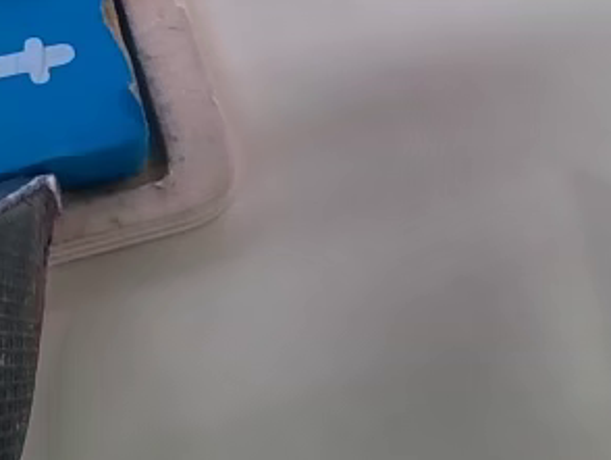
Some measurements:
the spot at pixel (314, 186) z distance from camera:
11.4 cm
depth at the spot at pixel (291, 411):
10.3 cm
the spot at pixel (156, 109) depth value:
10.9 cm
lens-to-spot at pixel (397, 209) distance:
11.5 cm
viewer distance to the spot at pixel (84, 334):
10.2 cm
